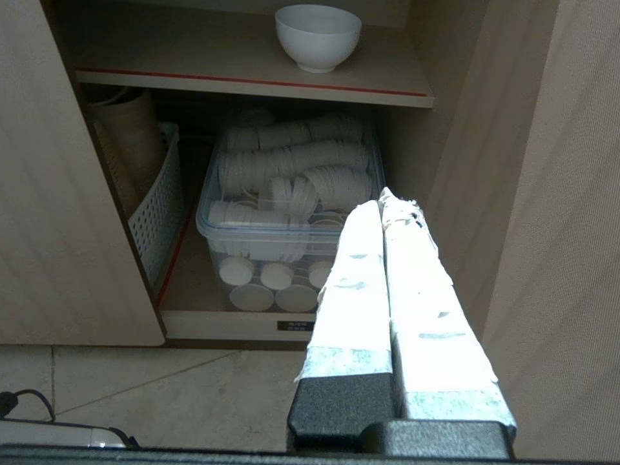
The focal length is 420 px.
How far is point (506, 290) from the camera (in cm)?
37.2
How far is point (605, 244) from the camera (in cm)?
25.9
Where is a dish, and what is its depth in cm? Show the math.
Location: (317, 36)
Edges: (278, 38), (359, 38)
Size in the image = 359 - 278 = 81 px
Actual size ≈ 10.4 cm
Depth = focal length × actual size / size in the image = 420 × 10.4 / 81 = 53.9 cm
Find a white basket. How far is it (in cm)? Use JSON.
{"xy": [157, 213], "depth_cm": 75.2}
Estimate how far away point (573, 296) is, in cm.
29.0
